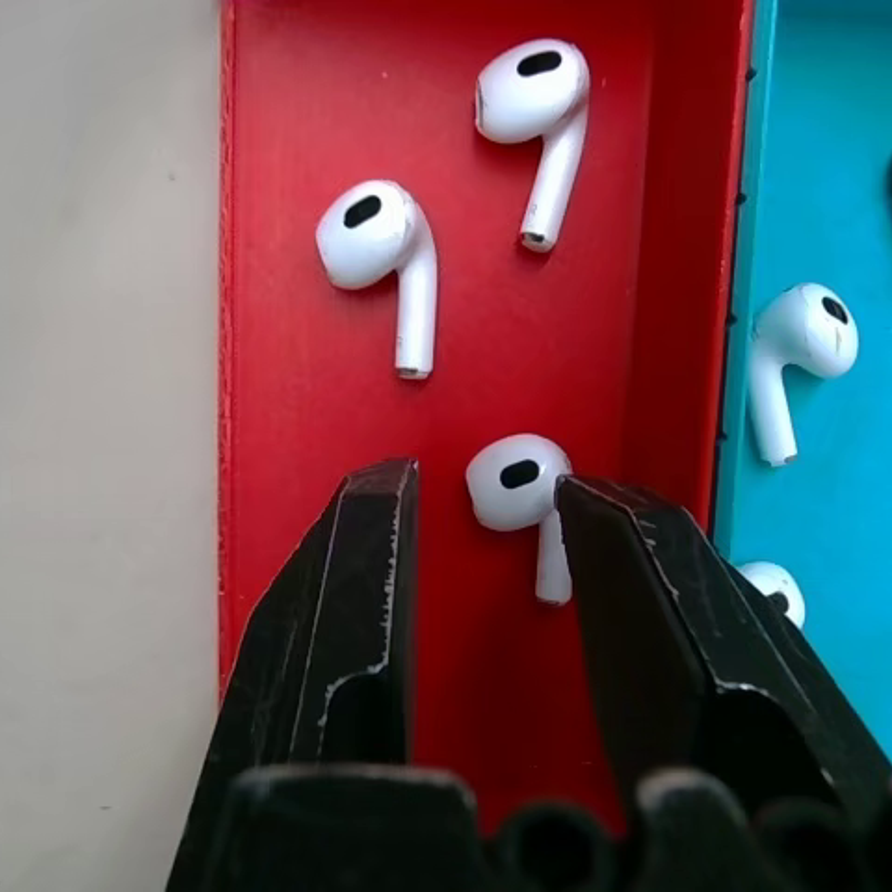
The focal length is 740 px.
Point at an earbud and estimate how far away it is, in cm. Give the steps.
Position in the image: (376, 233)
Opposite edges: (340, 195), (434, 325)
Apparent size = √((434 − 340)² + (325 − 195)²) = 160 px
Physical size ≈ 2.7 cm
Depth = focal length × physical size ÷ apparent size = 740 × 2.7 ÷ 160 = 12.5 cm
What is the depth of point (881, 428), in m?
0.14
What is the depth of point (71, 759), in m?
0.13
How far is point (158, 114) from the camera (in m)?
0.12
